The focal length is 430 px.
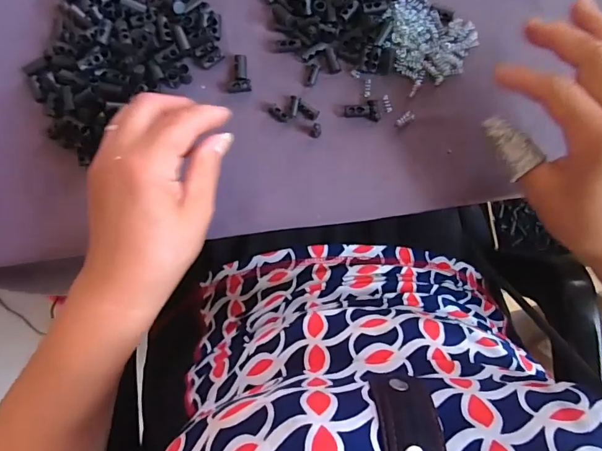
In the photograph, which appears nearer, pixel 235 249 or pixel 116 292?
pixel 116 292

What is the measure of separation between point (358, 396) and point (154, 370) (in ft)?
0.864

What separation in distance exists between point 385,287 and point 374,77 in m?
0.169

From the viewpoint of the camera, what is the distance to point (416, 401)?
0.216 meters

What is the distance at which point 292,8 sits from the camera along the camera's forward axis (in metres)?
0.331

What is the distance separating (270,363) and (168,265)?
93 millimetres

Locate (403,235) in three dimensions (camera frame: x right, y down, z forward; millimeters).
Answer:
(96, 10, 405)

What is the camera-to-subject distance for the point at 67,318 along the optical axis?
261mm

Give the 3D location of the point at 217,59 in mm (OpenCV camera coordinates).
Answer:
(-64, -127, 332)

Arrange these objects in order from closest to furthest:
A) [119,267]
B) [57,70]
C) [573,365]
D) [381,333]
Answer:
[119,267] → [381,333] → [57,70] → [573,365]

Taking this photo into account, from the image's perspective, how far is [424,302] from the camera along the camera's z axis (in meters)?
0.345

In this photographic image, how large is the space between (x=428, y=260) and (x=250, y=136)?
7.70 inches

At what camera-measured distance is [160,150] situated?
242 millimetres

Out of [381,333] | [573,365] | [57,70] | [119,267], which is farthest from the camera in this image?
[573,365]

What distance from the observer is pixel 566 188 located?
0.255m

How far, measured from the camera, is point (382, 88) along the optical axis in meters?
0.333

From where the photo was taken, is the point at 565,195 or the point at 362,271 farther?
the point at 362,271

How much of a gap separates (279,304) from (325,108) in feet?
0.525

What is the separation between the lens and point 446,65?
32.9 cm

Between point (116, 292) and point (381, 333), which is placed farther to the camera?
point (381, 333)

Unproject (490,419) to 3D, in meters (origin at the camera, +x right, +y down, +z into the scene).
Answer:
(0.091, 0.093, 0.205)

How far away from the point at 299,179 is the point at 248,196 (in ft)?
0.138

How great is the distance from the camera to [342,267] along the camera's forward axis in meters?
0.371
